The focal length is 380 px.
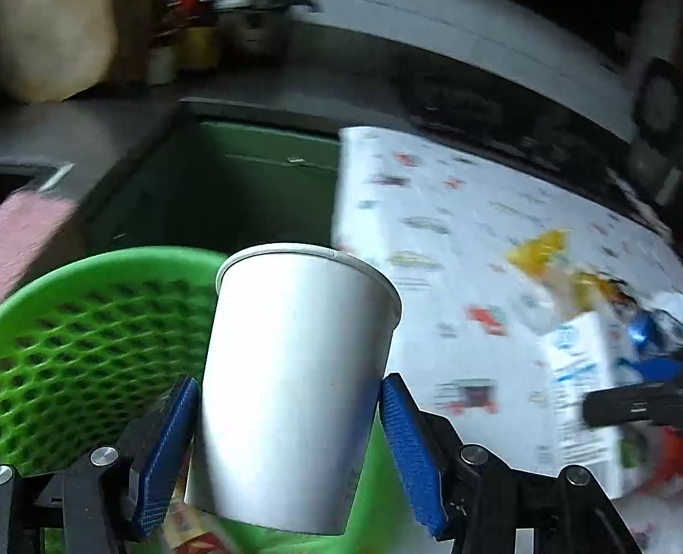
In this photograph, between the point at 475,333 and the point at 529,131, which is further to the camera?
the point at 529,131

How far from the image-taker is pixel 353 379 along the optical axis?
104 millimetres

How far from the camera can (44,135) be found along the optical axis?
41.0 cm

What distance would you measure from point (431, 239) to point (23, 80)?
2.594ft

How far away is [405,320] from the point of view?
0.285m

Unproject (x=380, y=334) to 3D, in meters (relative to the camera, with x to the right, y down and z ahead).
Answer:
(0.012, 0.017, 0.115)

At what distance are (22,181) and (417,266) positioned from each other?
18.59 inches

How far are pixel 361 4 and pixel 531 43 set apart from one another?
0.567 meters

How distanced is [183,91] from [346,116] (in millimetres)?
312

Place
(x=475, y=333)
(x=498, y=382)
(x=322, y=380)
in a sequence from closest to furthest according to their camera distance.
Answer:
(x=322, y=380), (x=498, y=382), (x=475, y=333)

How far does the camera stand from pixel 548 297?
32.6cm

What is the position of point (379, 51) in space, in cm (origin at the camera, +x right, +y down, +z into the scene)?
(13.5, -67.7, 99.3)

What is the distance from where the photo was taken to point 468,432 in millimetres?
225

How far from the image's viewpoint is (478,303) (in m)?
0.321

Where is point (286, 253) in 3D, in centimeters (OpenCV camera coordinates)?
(-1.6, -0.7, 10.8)

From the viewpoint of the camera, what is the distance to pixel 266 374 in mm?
97

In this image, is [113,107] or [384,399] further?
[113,107]

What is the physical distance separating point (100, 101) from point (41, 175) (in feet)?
0.933

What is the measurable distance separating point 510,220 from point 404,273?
229mm

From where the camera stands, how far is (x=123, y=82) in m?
0.577

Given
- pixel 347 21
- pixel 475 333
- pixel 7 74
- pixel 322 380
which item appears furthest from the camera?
pixel 347 21

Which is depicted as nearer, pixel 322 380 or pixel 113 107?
pixel 322 380

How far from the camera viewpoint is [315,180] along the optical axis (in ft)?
2.347
